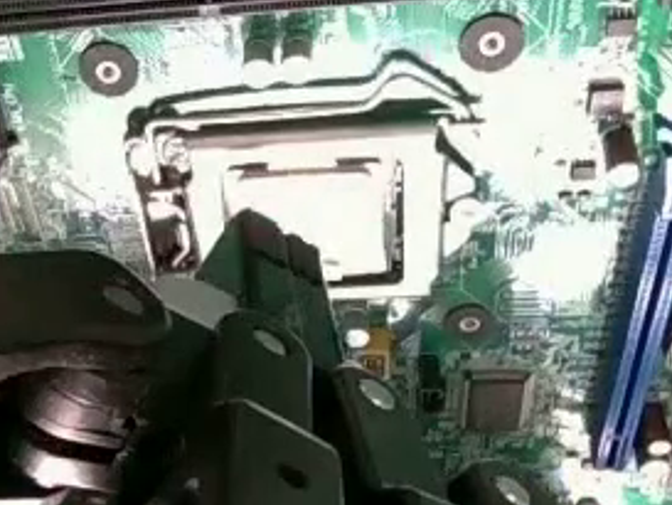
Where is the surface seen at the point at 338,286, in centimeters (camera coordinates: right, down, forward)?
(0.0, 0.8, 22.9)

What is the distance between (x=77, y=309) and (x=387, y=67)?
0.108 m

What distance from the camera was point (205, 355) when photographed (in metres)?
0.121

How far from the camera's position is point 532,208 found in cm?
22.2

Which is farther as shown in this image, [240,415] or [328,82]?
[328,82]

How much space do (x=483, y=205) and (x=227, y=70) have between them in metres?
0.064

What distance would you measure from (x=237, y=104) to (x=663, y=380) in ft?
0.434

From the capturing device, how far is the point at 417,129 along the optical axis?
20.6cm

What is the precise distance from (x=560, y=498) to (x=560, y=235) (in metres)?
0.100

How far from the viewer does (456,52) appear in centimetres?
19.8

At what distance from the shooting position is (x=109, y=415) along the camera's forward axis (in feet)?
0.362

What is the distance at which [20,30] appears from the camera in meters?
0.185

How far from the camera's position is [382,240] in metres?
0.219

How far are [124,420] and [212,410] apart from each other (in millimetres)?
13

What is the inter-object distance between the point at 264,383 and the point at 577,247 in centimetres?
12.9

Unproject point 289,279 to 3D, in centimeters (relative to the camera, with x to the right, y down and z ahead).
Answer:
(-0.7, 0.4, 15.1)

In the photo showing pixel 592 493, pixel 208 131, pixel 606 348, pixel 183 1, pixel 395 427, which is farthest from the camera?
pixel 592 493

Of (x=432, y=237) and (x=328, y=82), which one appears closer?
(x=328, y=82)

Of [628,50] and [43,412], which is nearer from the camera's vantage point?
[43,412]

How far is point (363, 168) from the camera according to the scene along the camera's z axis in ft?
0.683

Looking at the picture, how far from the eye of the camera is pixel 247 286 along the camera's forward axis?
0.146m

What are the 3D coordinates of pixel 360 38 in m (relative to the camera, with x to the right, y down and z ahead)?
(0.004, -0.041, 0.195)

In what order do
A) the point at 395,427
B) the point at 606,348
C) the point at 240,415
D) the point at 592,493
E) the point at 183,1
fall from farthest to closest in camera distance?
the point at 592,493, the point at 606,348, the point at 183,1, the point at 395,427, the point at 240,415
